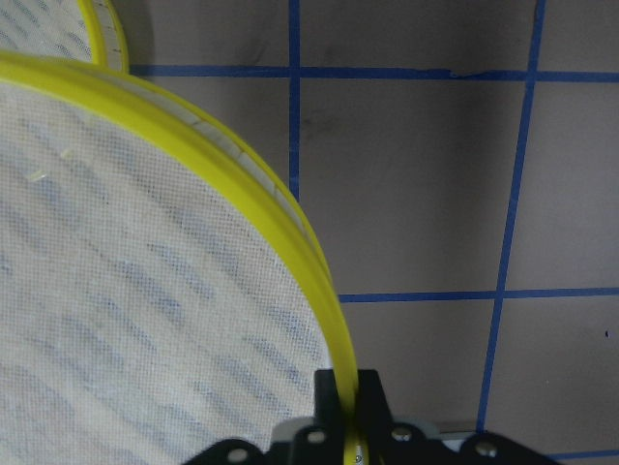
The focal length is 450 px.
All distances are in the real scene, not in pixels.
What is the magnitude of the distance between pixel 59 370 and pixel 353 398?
115 mm

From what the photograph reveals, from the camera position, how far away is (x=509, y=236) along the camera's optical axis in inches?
19.23

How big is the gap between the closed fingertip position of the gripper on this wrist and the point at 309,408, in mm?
15

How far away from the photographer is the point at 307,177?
453mm

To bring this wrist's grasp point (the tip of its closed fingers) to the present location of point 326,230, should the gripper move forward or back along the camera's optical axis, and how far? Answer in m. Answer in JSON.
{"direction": "forward", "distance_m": 0.311}

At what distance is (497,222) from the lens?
0.482 metres

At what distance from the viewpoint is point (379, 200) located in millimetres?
465

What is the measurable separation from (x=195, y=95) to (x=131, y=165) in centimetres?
30.6

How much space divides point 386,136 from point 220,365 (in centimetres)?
33.3

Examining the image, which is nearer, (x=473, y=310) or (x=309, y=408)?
(x=309, y=408)

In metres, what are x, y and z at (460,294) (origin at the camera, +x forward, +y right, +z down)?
(0.504, 0.164, 0.073)

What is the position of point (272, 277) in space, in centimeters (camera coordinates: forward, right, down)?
(14.8, -1.4, 1.6)

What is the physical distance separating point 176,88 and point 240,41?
0.074 m

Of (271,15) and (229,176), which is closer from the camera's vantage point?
(229,176)

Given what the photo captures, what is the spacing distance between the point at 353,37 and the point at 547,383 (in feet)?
1.529

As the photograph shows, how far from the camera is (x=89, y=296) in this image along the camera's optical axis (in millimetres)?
160

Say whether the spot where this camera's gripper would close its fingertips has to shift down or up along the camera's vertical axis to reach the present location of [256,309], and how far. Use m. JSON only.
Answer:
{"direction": "up", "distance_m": 0.032}

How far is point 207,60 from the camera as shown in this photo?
413 mm

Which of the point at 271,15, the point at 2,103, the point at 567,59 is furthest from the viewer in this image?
the point at 567,59

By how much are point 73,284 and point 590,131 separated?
19.39 inches

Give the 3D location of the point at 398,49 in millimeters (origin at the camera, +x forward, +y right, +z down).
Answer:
(423, 79, -170)

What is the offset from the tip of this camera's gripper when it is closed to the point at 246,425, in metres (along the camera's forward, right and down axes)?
(0.013, -0.038, 0.016)

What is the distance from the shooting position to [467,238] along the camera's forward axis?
1.593 feet

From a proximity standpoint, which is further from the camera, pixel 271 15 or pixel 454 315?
pixel 454 315

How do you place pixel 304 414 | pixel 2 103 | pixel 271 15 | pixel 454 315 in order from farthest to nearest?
pixel 454 315 → pixel 271 15 → pixel 304 414 → pixel 2 103

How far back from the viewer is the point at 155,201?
5.69 inches

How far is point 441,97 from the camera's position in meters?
0.439
